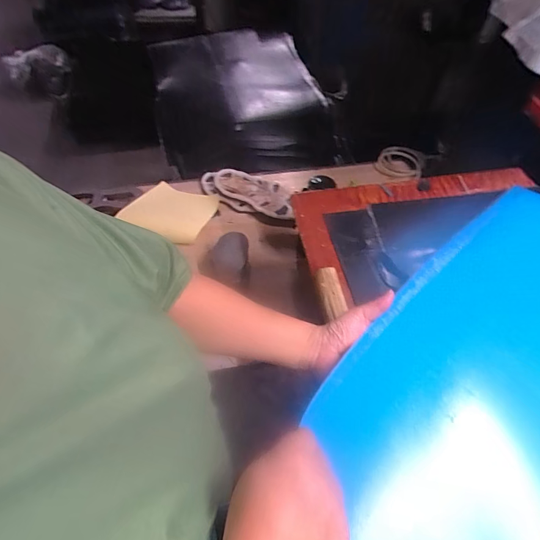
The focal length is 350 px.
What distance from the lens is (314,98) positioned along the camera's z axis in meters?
1.338

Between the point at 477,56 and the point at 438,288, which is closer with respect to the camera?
the point at 438,288

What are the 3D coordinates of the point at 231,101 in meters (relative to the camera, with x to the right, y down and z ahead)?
(-0.142, -0.617, 1.294)

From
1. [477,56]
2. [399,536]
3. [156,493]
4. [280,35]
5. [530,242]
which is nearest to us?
[156,493]

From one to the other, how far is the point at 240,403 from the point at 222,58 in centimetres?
137.9

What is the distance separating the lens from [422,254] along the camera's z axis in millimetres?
593

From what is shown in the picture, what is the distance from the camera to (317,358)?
404 mm

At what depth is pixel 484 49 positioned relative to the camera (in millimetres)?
1134

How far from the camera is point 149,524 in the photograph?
21.2cm

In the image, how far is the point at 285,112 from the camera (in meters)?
1.290

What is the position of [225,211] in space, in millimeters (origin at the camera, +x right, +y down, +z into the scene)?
(-131, -172, 1028)

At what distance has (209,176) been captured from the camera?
1075mm

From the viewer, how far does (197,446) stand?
10.50 inches

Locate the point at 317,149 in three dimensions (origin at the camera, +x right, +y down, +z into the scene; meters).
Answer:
(0.178, -0.449, 1.312)

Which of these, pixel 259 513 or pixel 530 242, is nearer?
pixel 259 513

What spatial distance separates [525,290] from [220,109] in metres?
1.090

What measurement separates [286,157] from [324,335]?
1021 mm

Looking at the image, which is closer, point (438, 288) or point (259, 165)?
point (438, 288)

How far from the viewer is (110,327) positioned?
25.8 cm

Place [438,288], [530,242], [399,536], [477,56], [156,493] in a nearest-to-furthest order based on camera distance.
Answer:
[156,493] < [399,536] < [438,288] < [530,242] < [477,56]

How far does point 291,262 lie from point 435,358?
0.513 meters

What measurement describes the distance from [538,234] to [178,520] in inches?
25.75

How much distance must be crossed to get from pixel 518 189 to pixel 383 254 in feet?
1.081
